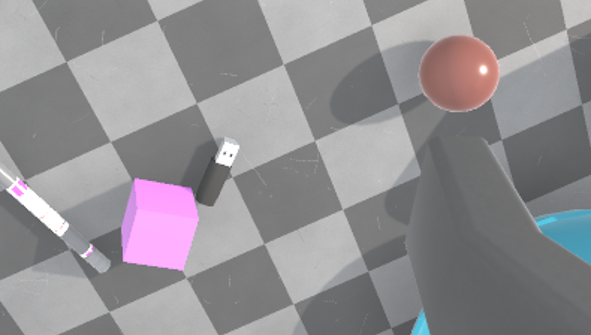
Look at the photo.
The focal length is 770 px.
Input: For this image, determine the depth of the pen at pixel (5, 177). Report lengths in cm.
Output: 35.7 cm
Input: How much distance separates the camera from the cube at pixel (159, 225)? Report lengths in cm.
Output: 36.4 cm
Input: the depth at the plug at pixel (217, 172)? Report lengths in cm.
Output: 38.0 cm
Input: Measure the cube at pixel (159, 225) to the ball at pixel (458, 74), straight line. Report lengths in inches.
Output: 6.2 in
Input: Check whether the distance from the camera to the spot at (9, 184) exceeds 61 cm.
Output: Nope
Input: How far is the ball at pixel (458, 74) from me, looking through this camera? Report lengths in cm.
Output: 35.8 cm
